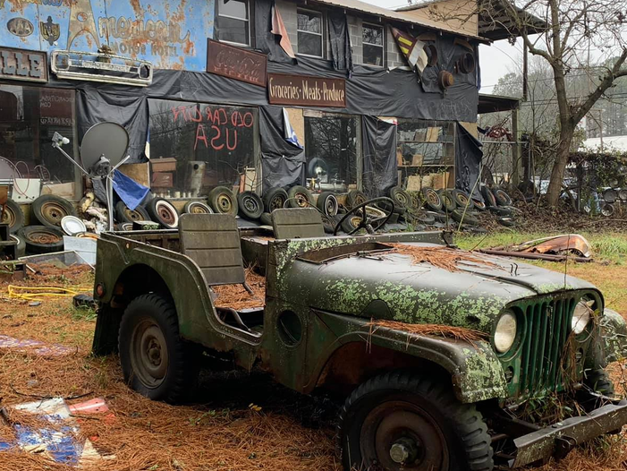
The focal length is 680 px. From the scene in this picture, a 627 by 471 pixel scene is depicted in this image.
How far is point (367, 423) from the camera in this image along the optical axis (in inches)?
134

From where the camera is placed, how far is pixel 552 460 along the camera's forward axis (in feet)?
12.2

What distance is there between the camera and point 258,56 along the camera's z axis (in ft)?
51.6

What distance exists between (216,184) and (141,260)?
10360 millimetres

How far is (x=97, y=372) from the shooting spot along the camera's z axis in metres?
5.44

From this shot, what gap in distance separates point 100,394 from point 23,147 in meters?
8.55

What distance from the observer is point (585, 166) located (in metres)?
22.6

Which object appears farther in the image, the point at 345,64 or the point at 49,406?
the point at 345,64

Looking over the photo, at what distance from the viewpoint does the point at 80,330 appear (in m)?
6.94

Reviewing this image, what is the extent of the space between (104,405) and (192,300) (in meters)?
1.03

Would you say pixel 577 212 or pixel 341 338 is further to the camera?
pixel 577 212

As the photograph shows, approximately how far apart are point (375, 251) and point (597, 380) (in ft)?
4.95

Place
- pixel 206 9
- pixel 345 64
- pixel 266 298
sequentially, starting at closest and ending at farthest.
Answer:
pixel 266 298 < pixel 206 9 < pixel 345 64

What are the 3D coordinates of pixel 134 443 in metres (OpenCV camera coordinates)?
(-1.08, 1.25, 4.09)

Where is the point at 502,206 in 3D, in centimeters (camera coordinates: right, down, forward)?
(594, -91, 2154)

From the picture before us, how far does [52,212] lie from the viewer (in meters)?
12.0

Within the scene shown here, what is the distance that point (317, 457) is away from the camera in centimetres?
392

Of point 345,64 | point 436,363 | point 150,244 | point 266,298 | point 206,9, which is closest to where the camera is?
point 436,363

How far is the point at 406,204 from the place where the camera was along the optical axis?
18.7 meters

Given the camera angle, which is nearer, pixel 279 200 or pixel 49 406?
pixel 49 406

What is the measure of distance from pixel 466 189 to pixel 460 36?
467 centimetres

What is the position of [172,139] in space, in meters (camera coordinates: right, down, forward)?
(-2.97, -2.02, 14.35)

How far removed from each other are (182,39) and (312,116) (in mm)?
4101
